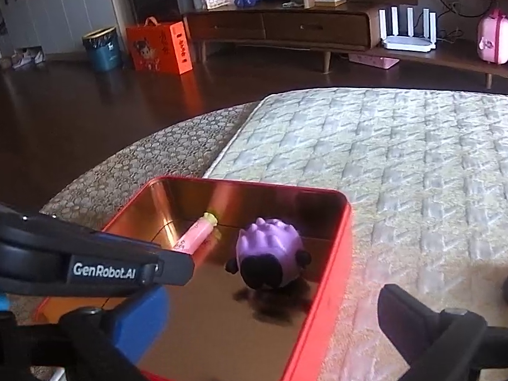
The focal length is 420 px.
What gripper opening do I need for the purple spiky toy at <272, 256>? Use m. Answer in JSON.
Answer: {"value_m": 0.054}
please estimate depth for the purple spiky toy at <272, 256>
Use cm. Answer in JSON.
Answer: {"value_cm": 29.2}
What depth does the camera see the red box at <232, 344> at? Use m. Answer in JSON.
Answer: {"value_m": 0.288}
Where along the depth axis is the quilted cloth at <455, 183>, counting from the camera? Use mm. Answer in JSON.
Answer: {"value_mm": 401}
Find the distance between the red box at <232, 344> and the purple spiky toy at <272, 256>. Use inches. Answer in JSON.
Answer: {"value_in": 2.8}
